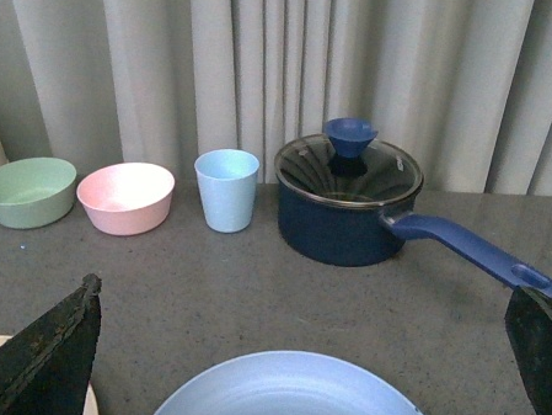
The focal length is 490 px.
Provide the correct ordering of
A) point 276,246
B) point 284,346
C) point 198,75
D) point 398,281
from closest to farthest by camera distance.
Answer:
1. point 284,346
2. point 398,281
3. point 276,246
4. point 198,75

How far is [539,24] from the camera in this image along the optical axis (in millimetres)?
566

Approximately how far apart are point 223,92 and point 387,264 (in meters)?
0.287

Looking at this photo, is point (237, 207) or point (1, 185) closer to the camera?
point (237, 207)

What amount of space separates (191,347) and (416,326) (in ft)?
0.688

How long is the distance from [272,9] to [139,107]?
21.2 centimetres

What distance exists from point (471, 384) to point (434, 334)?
5.7 centimetres

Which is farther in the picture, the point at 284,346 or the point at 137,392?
the point at 284,346

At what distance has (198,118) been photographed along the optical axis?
0.646 m

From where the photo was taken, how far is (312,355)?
404mm

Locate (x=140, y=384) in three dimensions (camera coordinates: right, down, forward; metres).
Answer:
(-0.111, 0.146, 0.404)

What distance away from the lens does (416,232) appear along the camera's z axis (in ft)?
1.525

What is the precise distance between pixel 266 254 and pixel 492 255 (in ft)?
0.782

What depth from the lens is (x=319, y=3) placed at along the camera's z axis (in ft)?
1.788

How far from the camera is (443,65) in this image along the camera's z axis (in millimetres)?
619

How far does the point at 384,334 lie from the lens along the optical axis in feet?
1.507

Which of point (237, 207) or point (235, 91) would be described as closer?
point (237, 207)

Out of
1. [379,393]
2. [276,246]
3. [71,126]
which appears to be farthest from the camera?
[71,126]

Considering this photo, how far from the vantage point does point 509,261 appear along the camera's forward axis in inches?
15.68

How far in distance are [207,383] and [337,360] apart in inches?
4.14

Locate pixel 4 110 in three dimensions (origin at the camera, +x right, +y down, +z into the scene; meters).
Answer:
(-0.380, -0.136, 0.665)

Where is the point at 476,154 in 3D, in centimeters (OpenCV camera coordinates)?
(26.6, -7.1, 65.4)

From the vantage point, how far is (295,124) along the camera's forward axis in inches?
25.00
